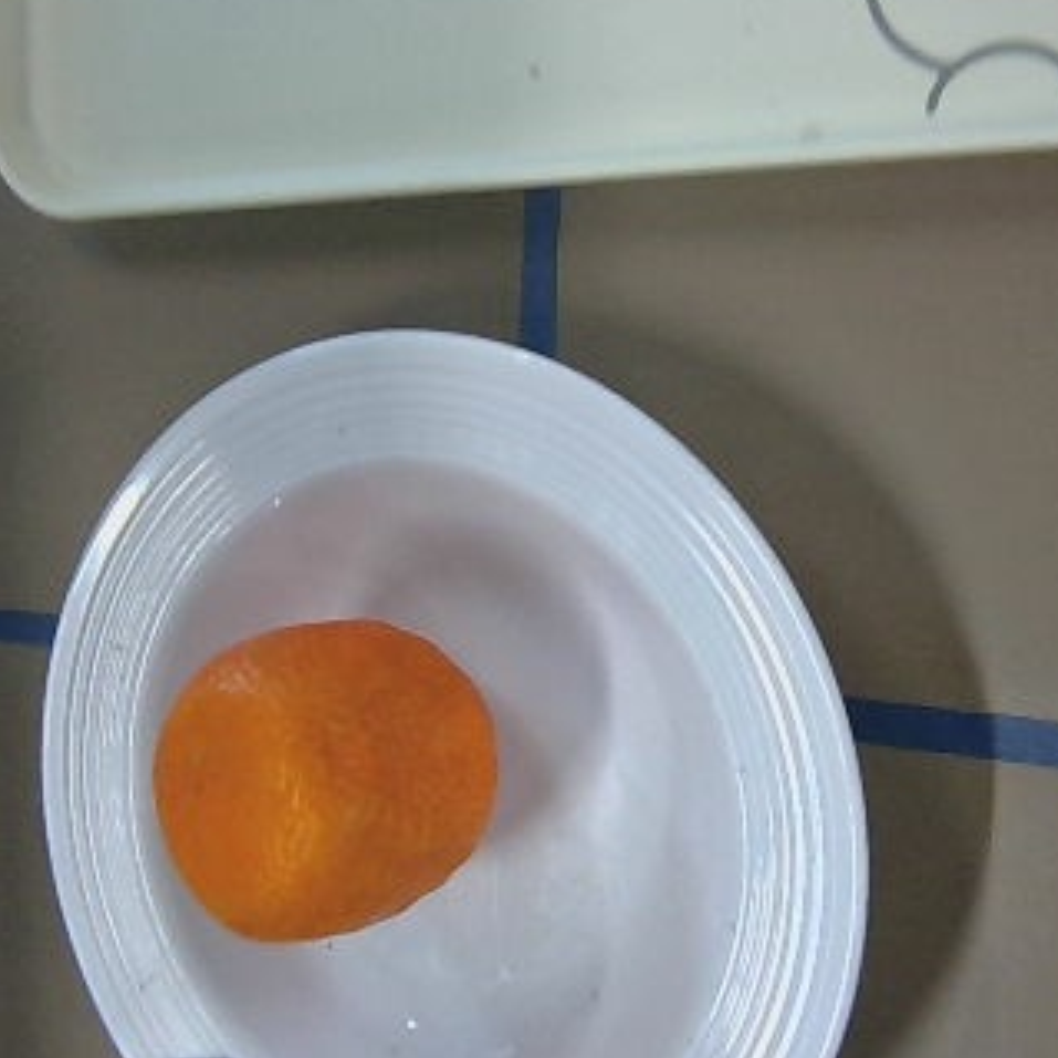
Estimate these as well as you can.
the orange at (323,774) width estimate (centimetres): 8
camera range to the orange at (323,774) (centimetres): 32
